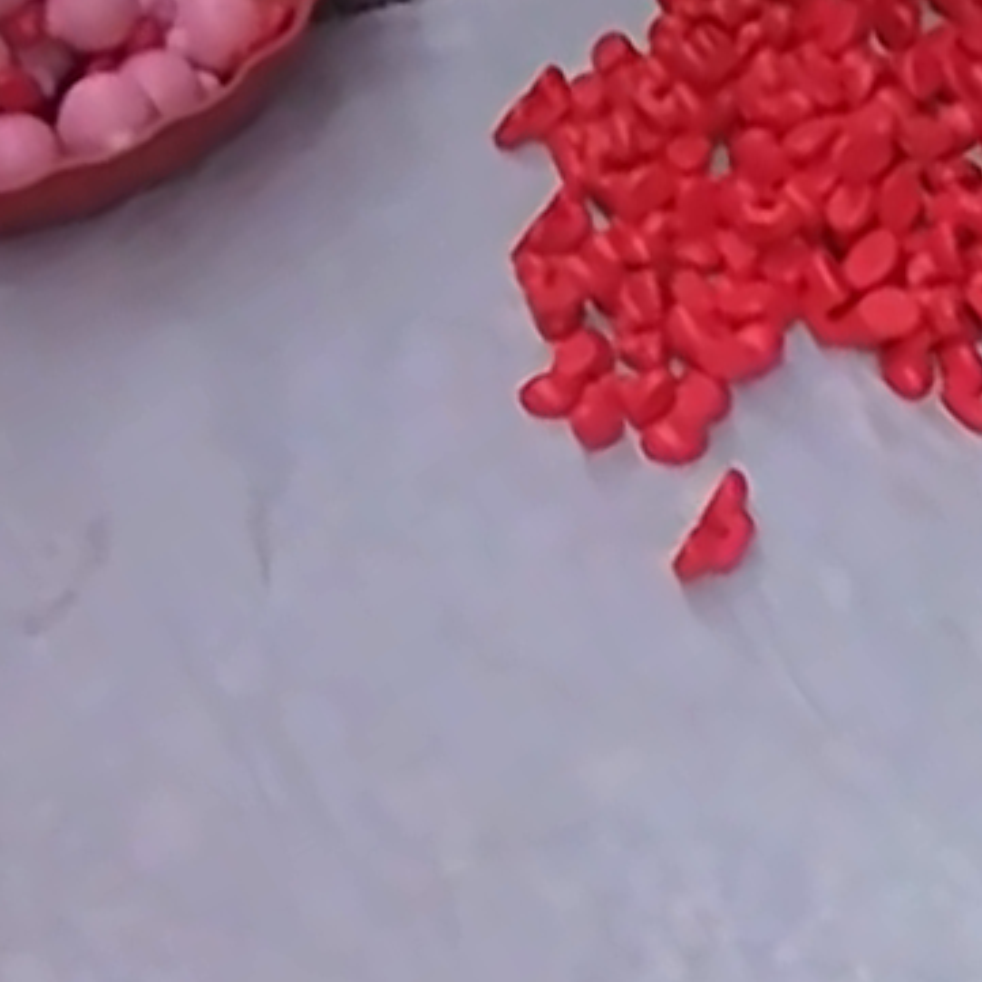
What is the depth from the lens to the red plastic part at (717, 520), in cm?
46.1
